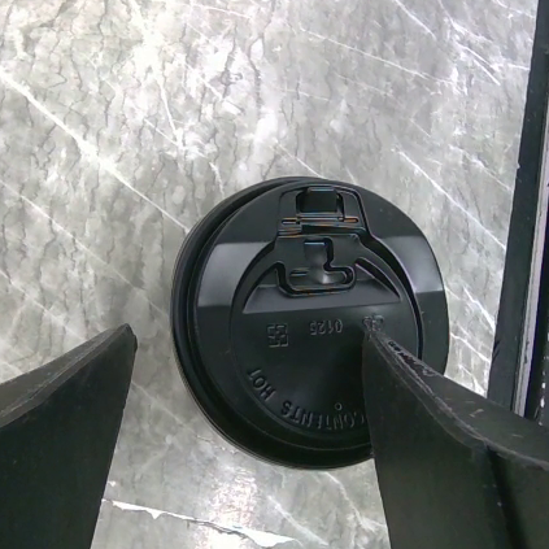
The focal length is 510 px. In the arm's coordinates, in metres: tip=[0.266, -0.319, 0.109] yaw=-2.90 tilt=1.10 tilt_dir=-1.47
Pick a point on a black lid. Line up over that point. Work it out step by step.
Black lid: pixel (305, 262)
Where the gripper would land: (244, 342)
Offset right in the picture ≈ 0.016 m
Offset up in the picture ≈ 0.023 m
Picture right, in the arm's axes = (cos(yaw), sin(yaw)) = (cos(-2.90), sin(-2.90)) = (-0.971, -0.239)
Picture up, in the arm's axes = (-sin(yaw), cos(yaw)) = (0.239, -0.971)
Move = offset right * picture right + offset up * picture up = 0.016 * (-0.971, -0.239) + 0.023 * (0.239, -0.971) = (-0.010, -0.026) m
New position = tip + move = (0.266, -0.319) + (-0.010, -0.026) = (0.256, -0.345) m
Length of the move = sqrt((-0.010)^2 + (-0.026)^2) = 0.028 m
Lined up already (within 0.02 m)? 0.028 >= 0.02, so no
